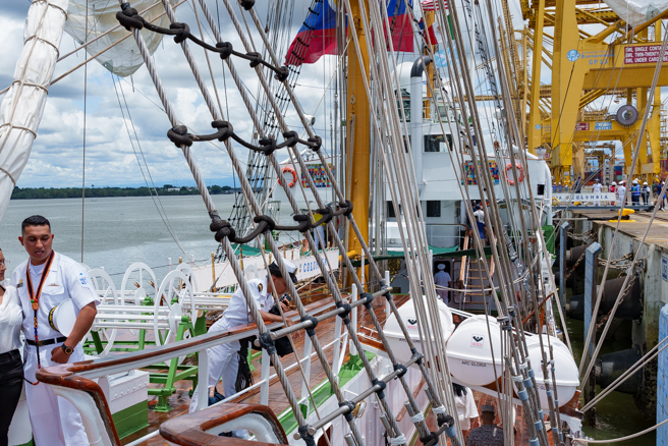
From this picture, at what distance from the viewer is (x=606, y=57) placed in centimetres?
1763

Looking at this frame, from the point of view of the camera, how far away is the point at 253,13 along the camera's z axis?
271 cm

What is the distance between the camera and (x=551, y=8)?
78.4ft

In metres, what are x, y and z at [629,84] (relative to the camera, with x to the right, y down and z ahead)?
(8.13, -3.80, 19.86)

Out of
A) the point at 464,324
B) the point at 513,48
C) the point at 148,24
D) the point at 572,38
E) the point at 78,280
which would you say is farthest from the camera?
the point at 572,38

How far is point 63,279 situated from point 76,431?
75cm

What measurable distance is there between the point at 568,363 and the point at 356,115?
5.68 meters

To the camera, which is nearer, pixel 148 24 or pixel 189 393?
pixel 148 24

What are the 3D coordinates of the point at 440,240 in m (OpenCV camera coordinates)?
(2.35, 0.40, 15.77)

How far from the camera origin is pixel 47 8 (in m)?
4.56

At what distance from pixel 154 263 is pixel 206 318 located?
25.8 m

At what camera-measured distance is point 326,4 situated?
14016mm

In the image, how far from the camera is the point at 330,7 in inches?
551

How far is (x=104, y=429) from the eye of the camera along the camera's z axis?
7.31 feet

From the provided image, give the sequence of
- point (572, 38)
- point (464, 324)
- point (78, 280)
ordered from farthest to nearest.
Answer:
point (572, 38) > point (464, 324) > point (78, 280)

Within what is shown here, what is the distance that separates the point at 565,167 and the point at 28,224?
28761mm

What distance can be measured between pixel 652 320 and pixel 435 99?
893cm

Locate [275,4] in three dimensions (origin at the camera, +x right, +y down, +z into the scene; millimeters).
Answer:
(-1021, -3799, 12766)

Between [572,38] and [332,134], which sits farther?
[572,38]

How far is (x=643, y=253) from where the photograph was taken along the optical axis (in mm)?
12600

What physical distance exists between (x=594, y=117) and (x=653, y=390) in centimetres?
3516

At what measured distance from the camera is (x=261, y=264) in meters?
9.27

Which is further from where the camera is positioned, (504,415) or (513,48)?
(513,48)
